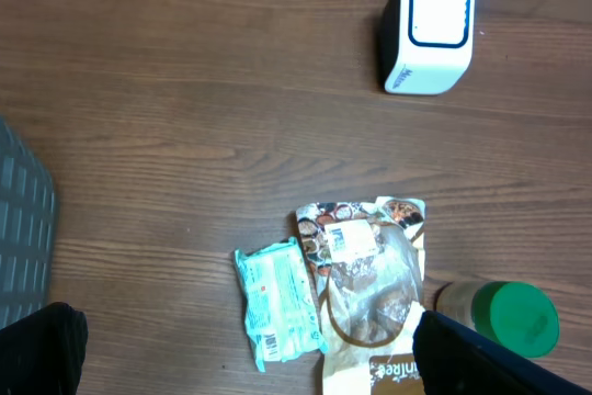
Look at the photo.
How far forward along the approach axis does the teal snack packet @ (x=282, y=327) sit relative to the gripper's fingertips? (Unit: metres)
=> Still 0.196 metres.
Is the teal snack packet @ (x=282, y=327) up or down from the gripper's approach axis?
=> Go down.
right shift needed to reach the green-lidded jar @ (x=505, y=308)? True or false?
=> true
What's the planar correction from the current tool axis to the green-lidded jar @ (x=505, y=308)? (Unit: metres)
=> Go 0.235 metres right and 0.157 metres down.
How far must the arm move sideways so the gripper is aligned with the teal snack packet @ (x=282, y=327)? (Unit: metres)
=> 0.037 metres right, approximately.
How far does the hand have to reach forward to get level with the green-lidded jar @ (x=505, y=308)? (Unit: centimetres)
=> The green-lidded jar @ (x=505, y=308) is 17.3 centimetres ahead.
